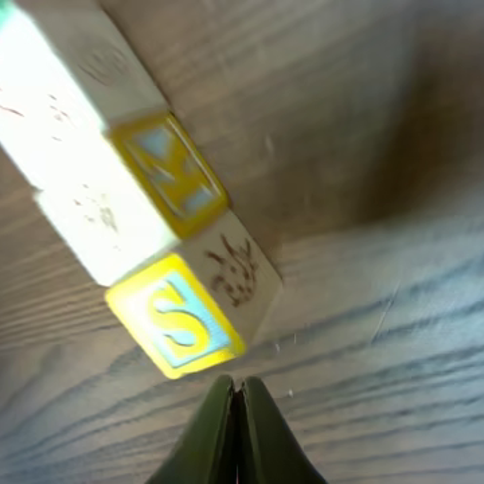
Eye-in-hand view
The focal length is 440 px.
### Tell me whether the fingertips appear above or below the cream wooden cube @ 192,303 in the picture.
Below

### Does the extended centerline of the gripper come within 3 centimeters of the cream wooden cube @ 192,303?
Yes

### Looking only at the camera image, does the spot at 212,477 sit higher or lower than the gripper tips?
Lower

